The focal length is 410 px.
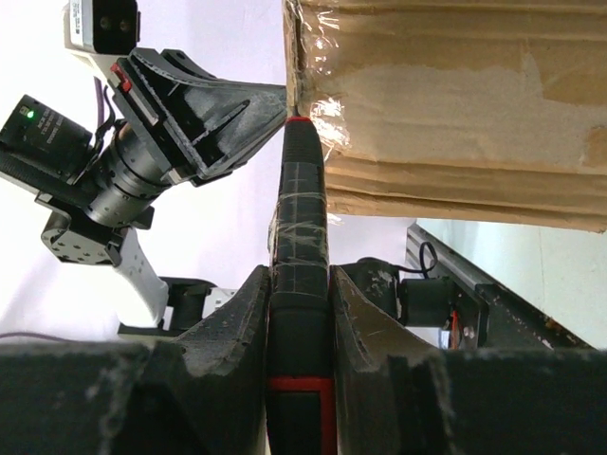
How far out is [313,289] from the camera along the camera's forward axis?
0.114m

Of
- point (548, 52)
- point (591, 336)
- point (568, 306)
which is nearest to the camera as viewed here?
point (548, 52)

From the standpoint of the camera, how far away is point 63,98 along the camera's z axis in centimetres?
78.8

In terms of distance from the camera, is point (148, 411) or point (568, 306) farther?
point (568, 306)

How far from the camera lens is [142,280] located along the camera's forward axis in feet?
1.570

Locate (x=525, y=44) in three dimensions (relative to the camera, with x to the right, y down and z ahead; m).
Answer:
(0.109, -0.090, 0.200)

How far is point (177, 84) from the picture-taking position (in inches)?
11.20

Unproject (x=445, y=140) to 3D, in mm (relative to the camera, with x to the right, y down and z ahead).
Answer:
(77, -47, 222)

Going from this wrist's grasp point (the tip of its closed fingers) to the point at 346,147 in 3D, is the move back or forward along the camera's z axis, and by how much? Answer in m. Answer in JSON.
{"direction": "forward", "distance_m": 0.085}

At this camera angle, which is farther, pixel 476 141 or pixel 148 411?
pixel 476 141

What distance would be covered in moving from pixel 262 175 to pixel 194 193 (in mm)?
143

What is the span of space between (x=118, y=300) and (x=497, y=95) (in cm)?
45.4

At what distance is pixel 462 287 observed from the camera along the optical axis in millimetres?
483

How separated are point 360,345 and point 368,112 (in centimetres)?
16.8

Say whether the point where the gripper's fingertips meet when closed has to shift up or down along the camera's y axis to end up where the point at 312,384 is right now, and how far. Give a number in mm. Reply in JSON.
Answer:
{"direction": "down", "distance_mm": 20}

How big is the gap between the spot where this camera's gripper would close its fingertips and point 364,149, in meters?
0.110

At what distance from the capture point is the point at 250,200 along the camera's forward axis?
32.66 inches

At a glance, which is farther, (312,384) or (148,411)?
(312,384)

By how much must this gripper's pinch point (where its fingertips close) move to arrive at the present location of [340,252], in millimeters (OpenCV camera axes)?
(77, 34, 701)

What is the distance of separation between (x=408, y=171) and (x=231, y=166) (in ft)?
0.430

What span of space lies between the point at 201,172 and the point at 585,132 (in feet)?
0.756

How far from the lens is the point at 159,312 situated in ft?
1.753

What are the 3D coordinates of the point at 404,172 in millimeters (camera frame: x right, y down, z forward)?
(59, -32, 238)

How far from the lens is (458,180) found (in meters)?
0.235

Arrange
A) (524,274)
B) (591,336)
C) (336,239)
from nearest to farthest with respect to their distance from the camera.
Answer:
(591,336)
(524,274)
(336,239)

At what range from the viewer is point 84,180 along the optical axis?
0.327m

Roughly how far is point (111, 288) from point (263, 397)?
412mm
